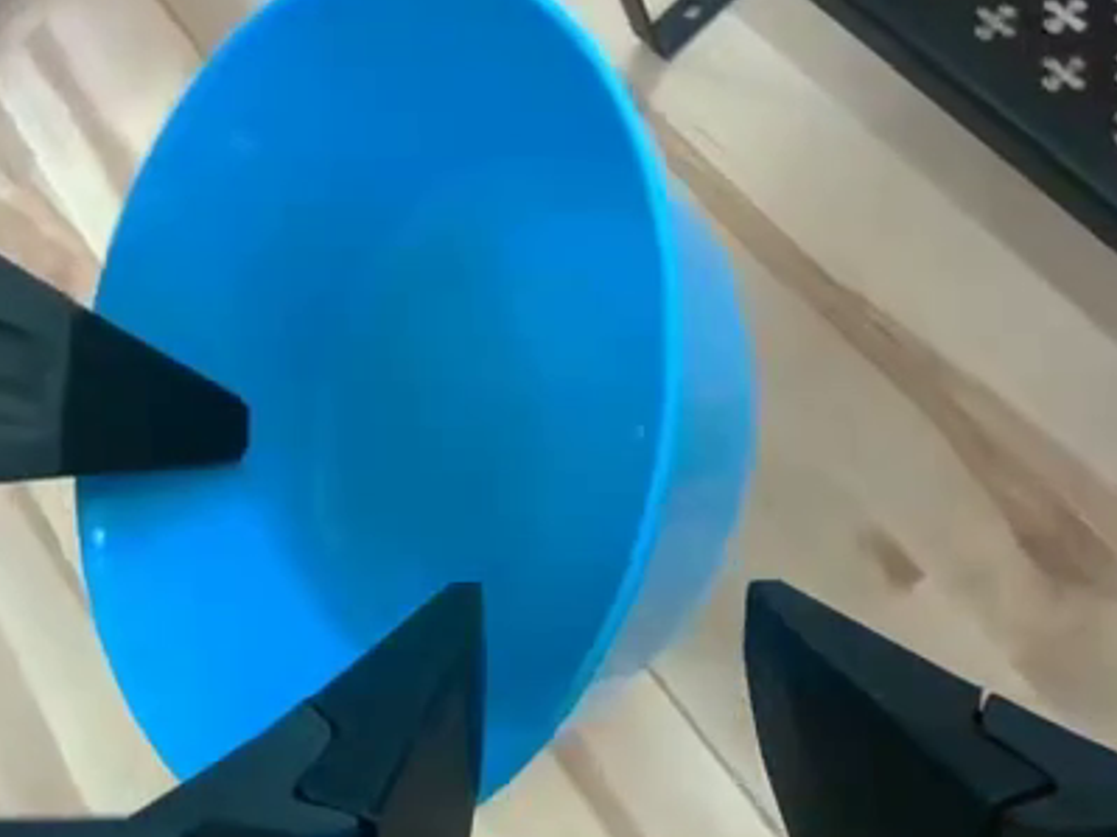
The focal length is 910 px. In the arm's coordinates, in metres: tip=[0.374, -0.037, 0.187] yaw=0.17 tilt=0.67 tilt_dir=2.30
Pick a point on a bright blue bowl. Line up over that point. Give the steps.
Bright blue bowl: pixel (415, 256)
Where the gripper would land: (637, 633)
Error right in the image ≈ -0.051 m
Error up in the image ≈ 0.071 m
Image right, in the arm's axes = (cos(yaw), sin(yaw)) = (cos(0.17), sin(0.17)) = (0.986, 0.169)
Image up, in the arm's axes = (-sin(yaw), cos(yaw)) = (-0.169, 0.986)
Move = error right × image right + error up × image up = -0.051 × (0.986, 0.169) + 0.071 × (-0.169, 0.986) = (-0.062, 0.061) m
Goal = tip + move = (0.374, -0.037) + (-0.062, 0.061) = (0.312, 0.024) m
Distance to move = √((-0.062)² + 0.061²) = 0.087 m
Already lined up (within 0.02 m)? 0.087 ≥ 0.02, so no
